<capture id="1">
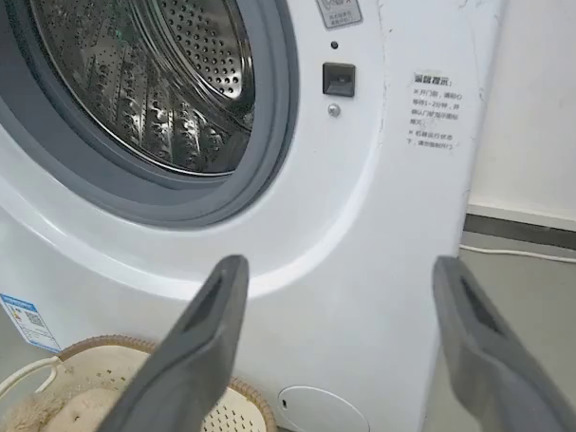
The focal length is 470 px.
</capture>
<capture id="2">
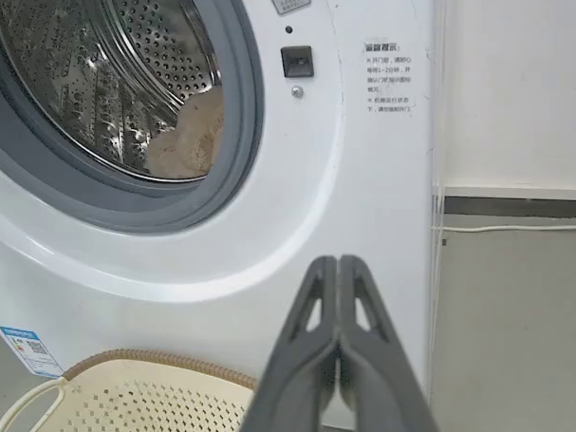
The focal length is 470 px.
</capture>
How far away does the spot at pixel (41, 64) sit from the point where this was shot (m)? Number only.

0.551

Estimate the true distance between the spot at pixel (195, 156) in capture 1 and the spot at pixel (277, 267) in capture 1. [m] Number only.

0.162

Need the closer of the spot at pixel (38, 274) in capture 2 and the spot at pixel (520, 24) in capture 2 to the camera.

spot at pixel (38, 274) in capture 2

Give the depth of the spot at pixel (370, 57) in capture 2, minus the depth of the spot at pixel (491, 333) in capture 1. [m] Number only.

0.222

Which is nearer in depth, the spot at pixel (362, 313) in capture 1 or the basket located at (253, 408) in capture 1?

spot at pixel (362, 313) in capture 1

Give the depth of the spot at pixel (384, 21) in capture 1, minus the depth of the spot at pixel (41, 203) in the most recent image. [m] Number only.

-0.259

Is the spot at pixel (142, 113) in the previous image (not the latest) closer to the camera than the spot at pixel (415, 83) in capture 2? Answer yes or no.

no

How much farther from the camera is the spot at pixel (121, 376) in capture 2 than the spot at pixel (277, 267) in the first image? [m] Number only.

0.152

